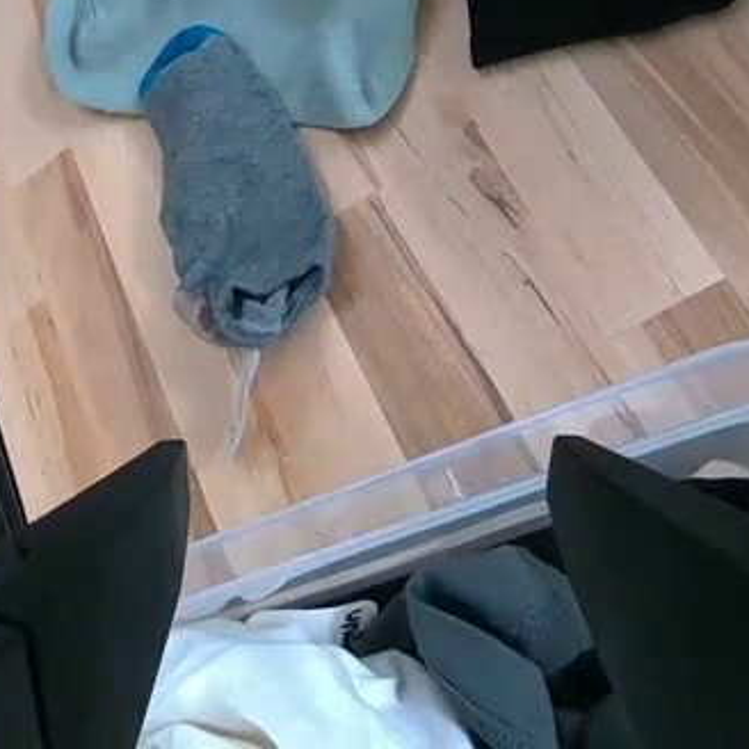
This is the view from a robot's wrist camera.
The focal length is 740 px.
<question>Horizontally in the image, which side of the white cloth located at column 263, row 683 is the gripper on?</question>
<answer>right</answer>
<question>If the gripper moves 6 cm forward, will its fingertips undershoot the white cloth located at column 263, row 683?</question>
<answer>no</answer>
